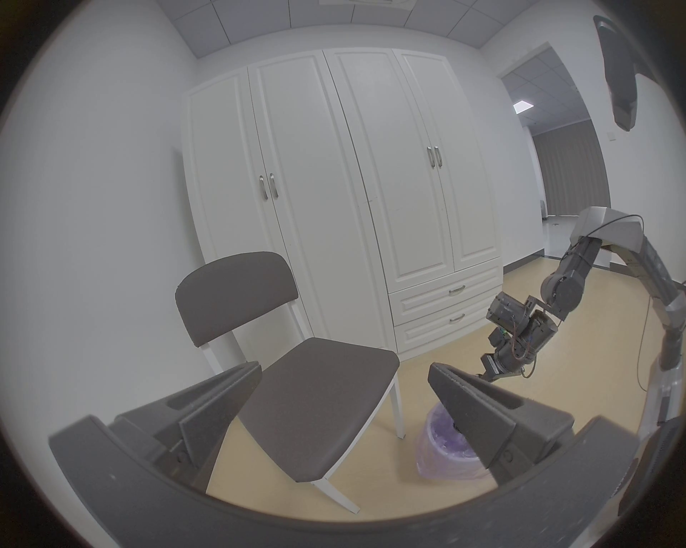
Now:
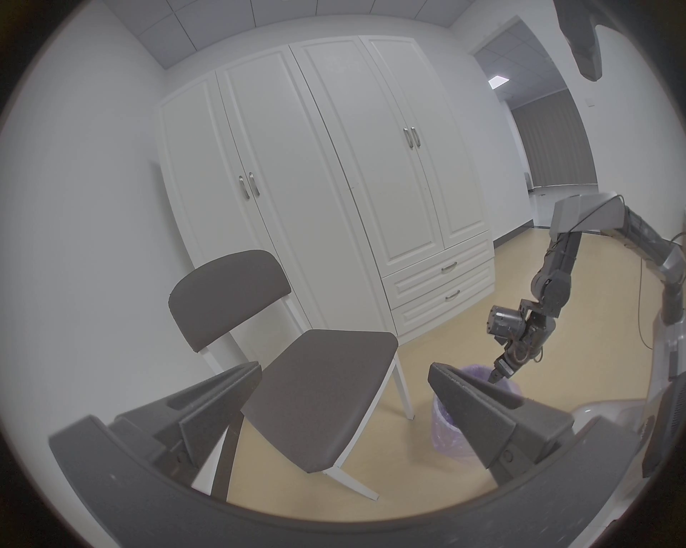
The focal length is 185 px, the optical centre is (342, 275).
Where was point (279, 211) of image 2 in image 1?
[295, 215]
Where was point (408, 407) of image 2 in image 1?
[399, 426]
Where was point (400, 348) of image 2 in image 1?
[400, 365]
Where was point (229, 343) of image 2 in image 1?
[231, 343]
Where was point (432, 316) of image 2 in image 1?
[434, 336]
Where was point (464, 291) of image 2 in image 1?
[469, 315]
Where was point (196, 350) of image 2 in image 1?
[197, 345]
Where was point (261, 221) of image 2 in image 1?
[276, 223]
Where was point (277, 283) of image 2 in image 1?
[285, 286]
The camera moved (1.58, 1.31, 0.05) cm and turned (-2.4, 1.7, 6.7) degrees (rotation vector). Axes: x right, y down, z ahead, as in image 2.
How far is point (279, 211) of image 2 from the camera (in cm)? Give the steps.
In image 1: (295, 215)
Lens distortion: small
Corrected for the turn = (295, 215) rotated by (2.4, -1.7, -6.7) degrees = (281, 212)
Disparity in x = 281 - 279 = 2 px, too small to triangulate
Depth ≈ 73.6 cm
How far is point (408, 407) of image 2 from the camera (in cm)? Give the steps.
In image 1: (399, 426)
Lens distortion: too large to triangulate
Depth ≈ 56.1 cm
